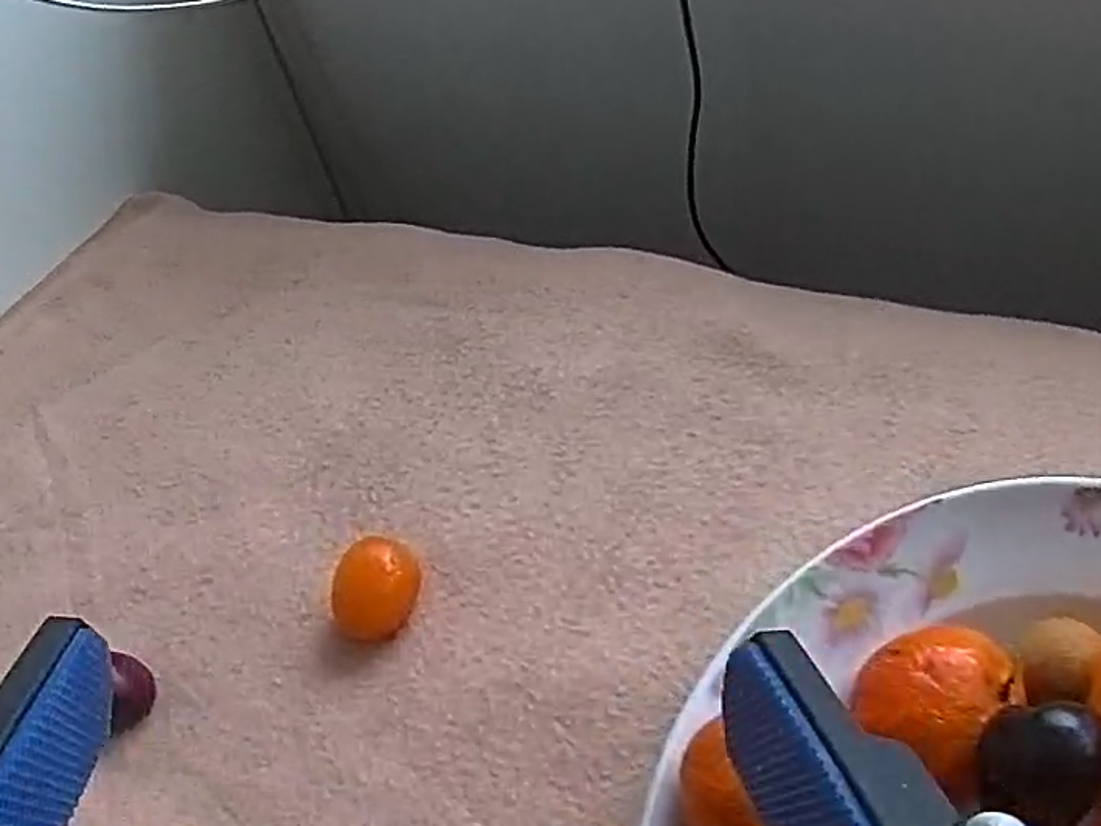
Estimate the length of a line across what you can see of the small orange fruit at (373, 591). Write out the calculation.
True span ~ 3.0 cm
Edges: (361, 642), (387, 538)
Apparent span = sqrt((387 - 361)**2 + (642 - 538)**2) = 107 px
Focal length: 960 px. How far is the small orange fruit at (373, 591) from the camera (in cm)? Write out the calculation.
Distance = focal length * true span / apparent span = 960 * 3.0 / 107 = 26.9 cm
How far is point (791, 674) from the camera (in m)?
0.101
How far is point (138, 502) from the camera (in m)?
0.332
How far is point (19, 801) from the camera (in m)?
0.085
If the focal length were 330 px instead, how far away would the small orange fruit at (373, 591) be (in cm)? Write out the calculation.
Distance = focal length * true span / apparent span = 330 * 3.0 / 107 = 9.3 cm
